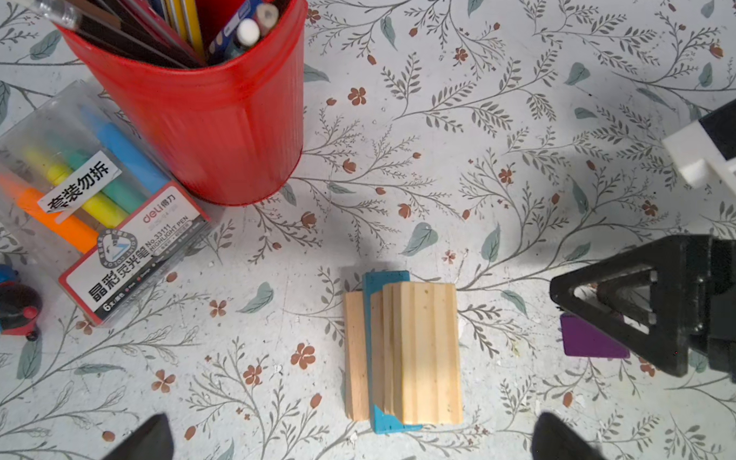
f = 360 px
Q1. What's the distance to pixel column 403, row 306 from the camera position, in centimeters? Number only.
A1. 17.7

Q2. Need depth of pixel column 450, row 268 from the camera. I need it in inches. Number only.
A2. 11.6

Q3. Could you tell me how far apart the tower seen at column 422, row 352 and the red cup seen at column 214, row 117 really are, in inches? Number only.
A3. 5.4

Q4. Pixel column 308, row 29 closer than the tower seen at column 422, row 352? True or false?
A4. False

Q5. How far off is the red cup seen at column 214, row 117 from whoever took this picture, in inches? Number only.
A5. 6.1

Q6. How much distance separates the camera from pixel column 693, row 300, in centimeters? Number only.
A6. 19.2

